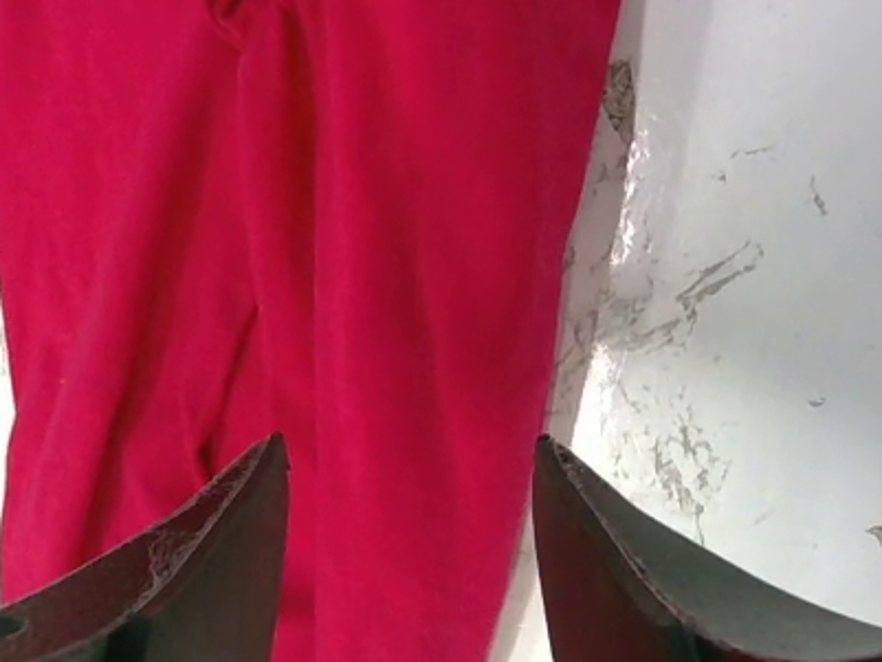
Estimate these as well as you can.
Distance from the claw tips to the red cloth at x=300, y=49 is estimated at 9.2 centimetres.
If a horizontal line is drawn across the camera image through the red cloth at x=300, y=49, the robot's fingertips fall below it.
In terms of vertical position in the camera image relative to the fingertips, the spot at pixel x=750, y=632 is further down.
